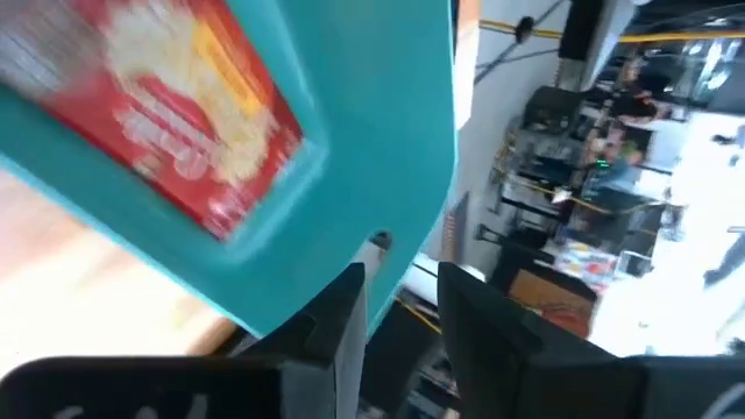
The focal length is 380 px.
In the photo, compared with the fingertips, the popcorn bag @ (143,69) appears higher.
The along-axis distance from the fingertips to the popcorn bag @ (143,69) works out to 0.096 m.
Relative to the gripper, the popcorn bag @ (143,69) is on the left.
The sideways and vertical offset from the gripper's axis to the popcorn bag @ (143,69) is 0.120 m to the left and 0.057 m up.
